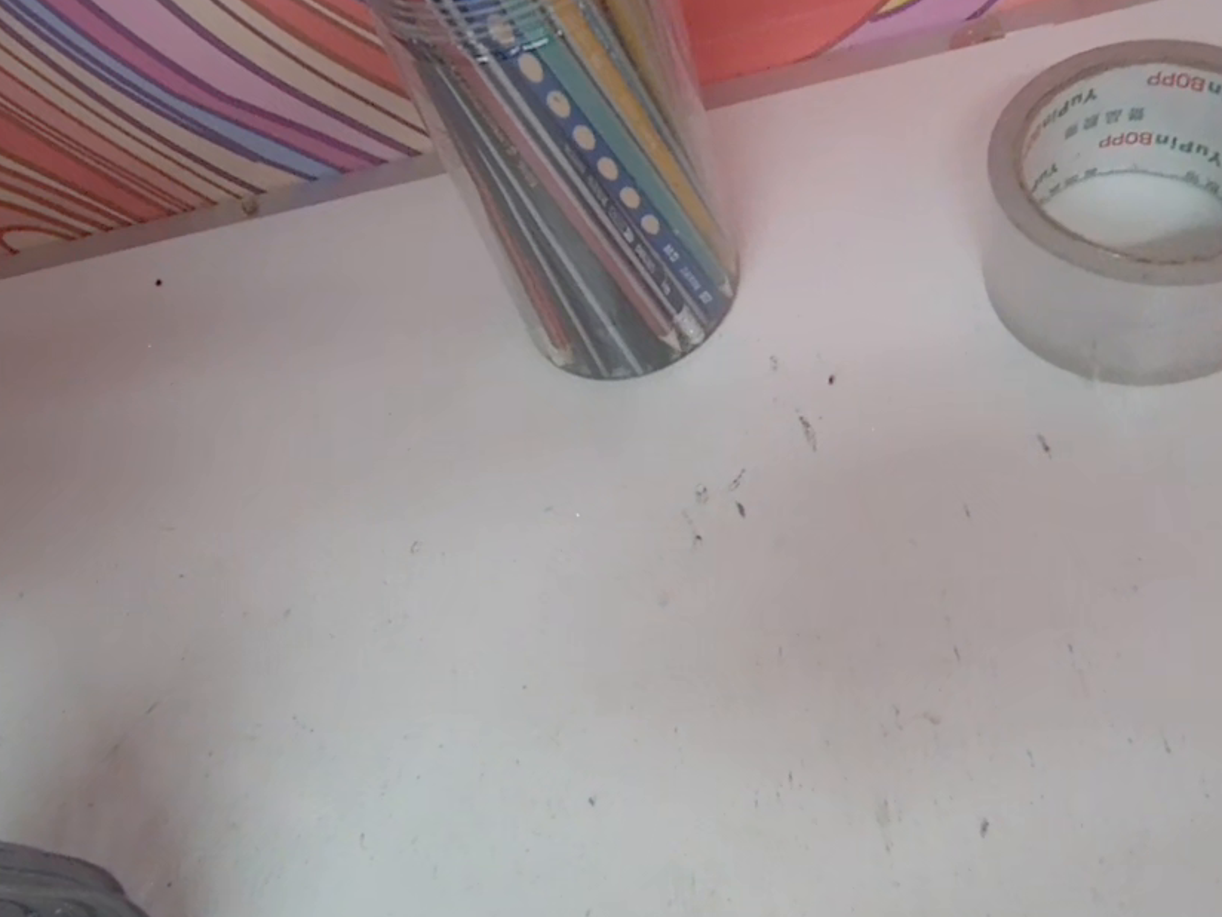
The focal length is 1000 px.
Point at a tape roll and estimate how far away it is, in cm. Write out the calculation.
Pixel: (1144, 307)
Endpoints: (1154, 386), (1170, 40)
Apparent size = sqrt((1170 - 1154)^2 + (386 - 40)^2) = 346 px
Real size: about 10.9 cm
Distance from the camera = focal length * real size / apparent size = 1000 * 10.9 / 346 = 31.5 cm
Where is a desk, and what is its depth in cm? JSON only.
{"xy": [681, 693], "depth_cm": 30.0}
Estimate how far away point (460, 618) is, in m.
0.331
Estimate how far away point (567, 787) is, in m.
0.294
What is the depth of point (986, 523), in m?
0.307
